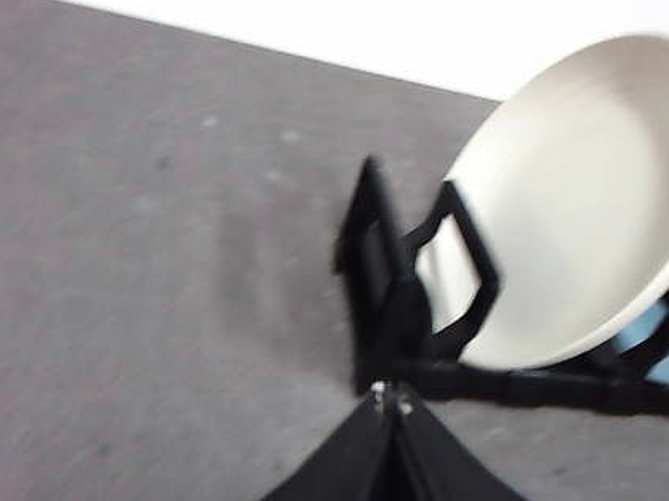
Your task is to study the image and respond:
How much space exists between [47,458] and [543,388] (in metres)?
0.245

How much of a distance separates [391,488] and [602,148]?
344 mm

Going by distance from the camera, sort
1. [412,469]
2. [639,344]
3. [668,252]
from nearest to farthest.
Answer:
1. [412,469]
2. [668,252]
3. [639,344]

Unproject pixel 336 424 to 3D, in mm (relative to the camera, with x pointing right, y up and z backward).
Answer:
(1, -84, -350)

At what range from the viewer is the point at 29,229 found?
415 mm

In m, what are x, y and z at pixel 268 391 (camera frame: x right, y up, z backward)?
(-0.032, -0.069, -0.357)

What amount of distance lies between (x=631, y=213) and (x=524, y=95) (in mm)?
121

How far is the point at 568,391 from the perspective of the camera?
1.295 feet

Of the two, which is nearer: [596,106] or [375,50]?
[596,106]

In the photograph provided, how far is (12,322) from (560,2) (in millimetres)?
638

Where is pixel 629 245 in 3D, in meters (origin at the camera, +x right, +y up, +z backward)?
(0.152, 0.003, -0.364)

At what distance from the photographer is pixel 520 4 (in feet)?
2.484

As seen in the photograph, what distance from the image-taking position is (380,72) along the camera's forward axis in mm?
785

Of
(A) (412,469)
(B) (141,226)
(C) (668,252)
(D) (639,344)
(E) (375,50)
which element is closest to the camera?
(A) (412,469)

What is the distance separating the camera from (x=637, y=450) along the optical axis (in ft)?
1.268

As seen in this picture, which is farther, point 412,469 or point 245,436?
point 245,436

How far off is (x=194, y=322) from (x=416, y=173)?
282mm

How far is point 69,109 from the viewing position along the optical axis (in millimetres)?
540

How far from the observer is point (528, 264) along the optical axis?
0.419m

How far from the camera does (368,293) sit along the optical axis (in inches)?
15.61

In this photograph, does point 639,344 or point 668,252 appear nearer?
point 668,252

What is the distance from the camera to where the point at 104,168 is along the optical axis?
0.486m

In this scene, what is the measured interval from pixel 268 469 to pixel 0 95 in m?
0.358
